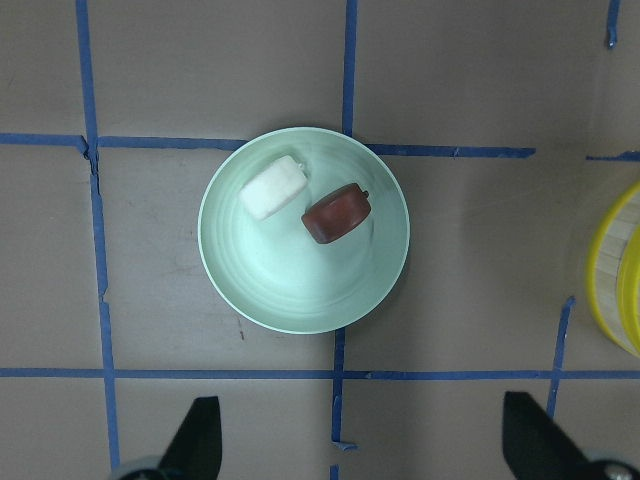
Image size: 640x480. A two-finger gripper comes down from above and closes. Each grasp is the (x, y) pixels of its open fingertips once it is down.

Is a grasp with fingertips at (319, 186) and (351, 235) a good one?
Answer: Yes

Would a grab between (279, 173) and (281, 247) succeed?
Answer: No

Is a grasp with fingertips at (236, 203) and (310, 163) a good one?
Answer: Yes

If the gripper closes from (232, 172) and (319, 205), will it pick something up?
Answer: No

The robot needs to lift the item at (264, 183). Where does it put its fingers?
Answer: [[254, 162], [295, 210]]

